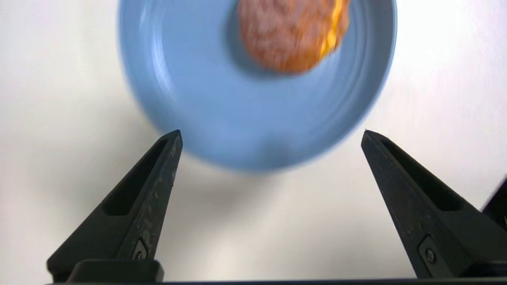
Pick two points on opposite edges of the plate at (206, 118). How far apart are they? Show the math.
True span ≈ 19.5 cm
Edges: (130, 85), (383, 85)
Span in pixels = 383 - 130 = 253 px
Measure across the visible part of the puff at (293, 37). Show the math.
True span ≈ 7.0 cm
Edges: (240, 37), (342, 37)
Span in pixels = 342 - 240 = 102 px
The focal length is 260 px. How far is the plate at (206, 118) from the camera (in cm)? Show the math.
Depth = focal length * true span / span in pixels = 260 * 19.5 / 253 = 20.0 cm
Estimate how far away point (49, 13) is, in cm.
22.2
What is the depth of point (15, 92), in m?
0.245
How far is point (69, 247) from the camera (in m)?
0.065
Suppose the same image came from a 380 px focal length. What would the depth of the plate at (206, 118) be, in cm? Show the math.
Depth = focal length * true span / span in pixels = 380 * 19.5 / 253 = 29.3 cm
